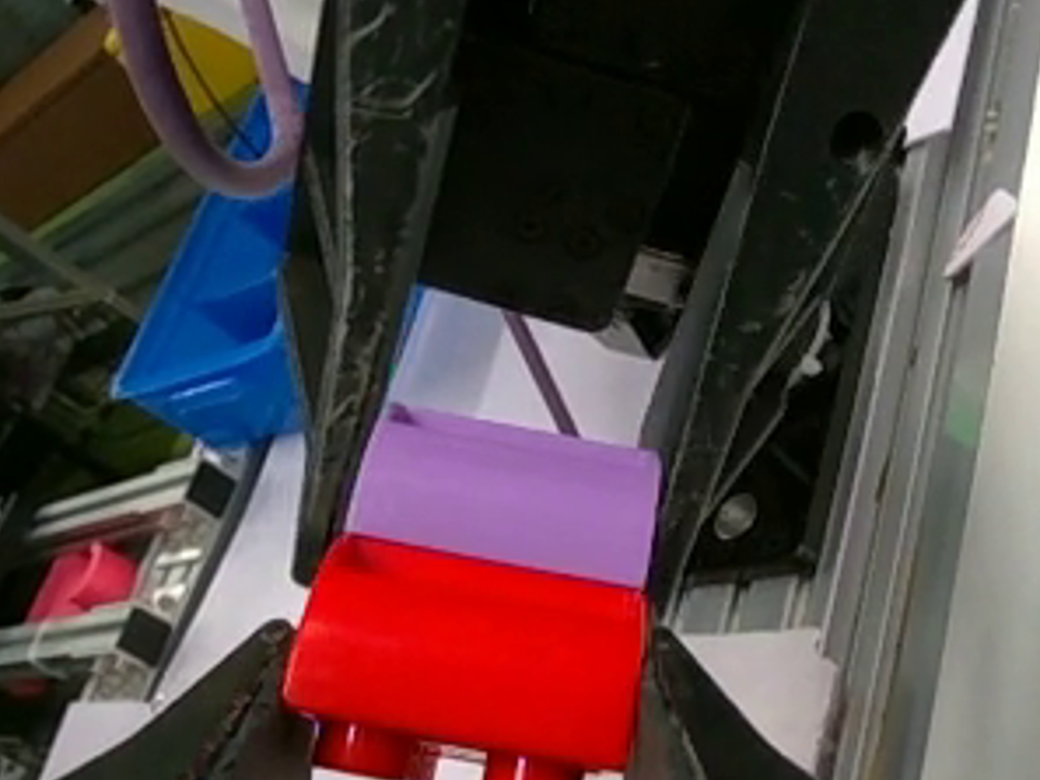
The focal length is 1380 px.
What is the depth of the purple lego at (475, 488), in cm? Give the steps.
True size ≈ 3.1 cm
Opposite edges: (361, 467), (654, 521)
Apparent size = √((654 − 361)² + (521 − 467)²) = 298 px
Distance = focal length × true size ÷ apparent size = 1380 × 3.1 ÷ 298 = 14.4 cm
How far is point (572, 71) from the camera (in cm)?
20.2
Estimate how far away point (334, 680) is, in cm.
12.4
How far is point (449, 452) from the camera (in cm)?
14.6
